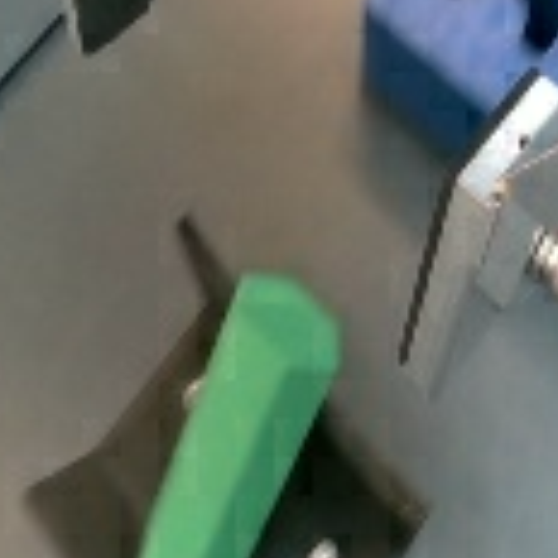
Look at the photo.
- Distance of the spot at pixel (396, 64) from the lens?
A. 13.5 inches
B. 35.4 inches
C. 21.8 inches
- A
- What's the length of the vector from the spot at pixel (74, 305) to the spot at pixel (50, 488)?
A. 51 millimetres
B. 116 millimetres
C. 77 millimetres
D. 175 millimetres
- C
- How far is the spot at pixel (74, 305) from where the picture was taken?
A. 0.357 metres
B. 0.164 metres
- A
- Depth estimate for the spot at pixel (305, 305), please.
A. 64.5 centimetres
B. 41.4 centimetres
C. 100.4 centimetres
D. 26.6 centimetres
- D
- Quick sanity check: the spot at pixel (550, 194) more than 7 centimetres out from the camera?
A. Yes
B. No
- A
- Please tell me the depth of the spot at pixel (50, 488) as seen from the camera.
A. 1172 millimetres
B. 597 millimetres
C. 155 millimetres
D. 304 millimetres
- D
